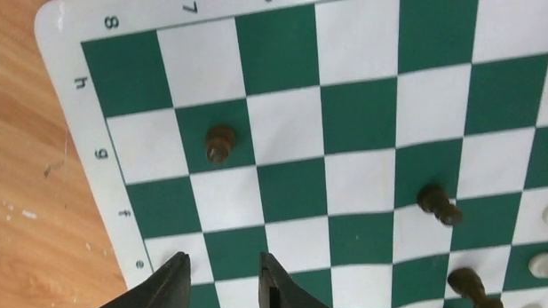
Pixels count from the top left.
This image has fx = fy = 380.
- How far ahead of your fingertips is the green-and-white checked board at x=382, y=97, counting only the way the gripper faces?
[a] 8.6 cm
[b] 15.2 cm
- a
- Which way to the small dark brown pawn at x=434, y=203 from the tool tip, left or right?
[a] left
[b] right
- b
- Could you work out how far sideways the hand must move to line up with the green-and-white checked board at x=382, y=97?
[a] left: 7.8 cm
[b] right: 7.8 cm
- b
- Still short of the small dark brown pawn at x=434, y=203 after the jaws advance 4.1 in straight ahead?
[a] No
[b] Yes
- a
